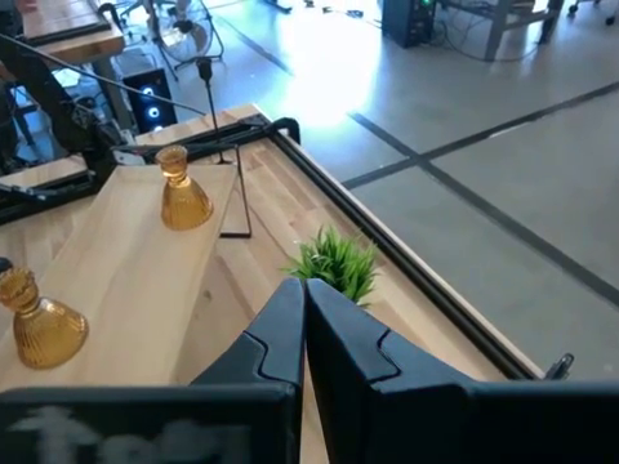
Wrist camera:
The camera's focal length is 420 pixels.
Input: Which one is deeper in the image, point x=510, y=273 or point x=442, y=190? Use a full sentence.
Output: Checking point x=442, y=190 against point x=510, y=273, the farther from the camera turns out to be point x=442, y=190.
Input: How far would I have to move to get from point x=510, y=273 to point x=294, y=63 in a straight line? In meters, please. Use a full sentence.
Output: The real-world distance between point x=510, y=273 and point x=294, y=63 is approximately 2.49 m.
Input: Give the depth of point x=294, y=63 relative to the camera. In meters, please. Use a full sentence.
Output: From the look of it, point x=294, y=63 is 3.49 m from the camera.
Input: Would you say point x=608, y=221 or point x=89, y=48 is farther from the camera? Use a full sentence.
Output: Between point x=89, y=48 and point x=608, y=221, the one that lies farther from the camera is point x=608, y=221.
Input: Verify: point x=488, y=262 has smaller depth from the camera than point x=355, y=134.
Output: Yes.
Input: What's the as-the-crow-flies distance from point x=488, y=262 to point x=89, y=48? In meters, please. Use a full sentence.
Output: The distance from point x=488, y=262 to point x=89, y=48 is 1.84 m.
Input: In the actual world, point x=442, y=190 is how far from point x=608, y=221? In meters, please. Use a full sentence.
Output: Measured point to point, point x=442, y=190 and point x=608, y=221 are 0.72 m apart.
